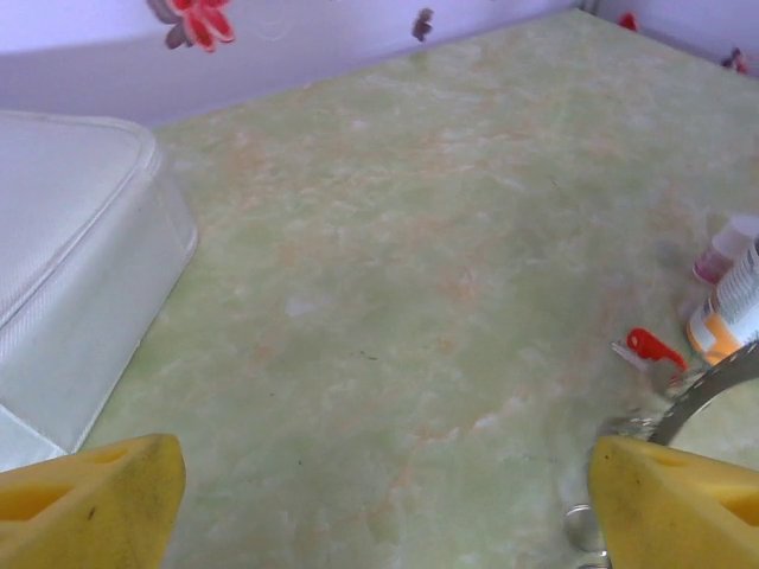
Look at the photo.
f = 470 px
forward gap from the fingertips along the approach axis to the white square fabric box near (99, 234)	0.17 meters
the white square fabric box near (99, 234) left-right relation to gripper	left
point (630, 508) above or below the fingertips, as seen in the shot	below
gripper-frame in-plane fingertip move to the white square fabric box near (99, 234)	left by 0.17 meters; down by 0.03 meters
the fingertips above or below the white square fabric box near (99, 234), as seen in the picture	below
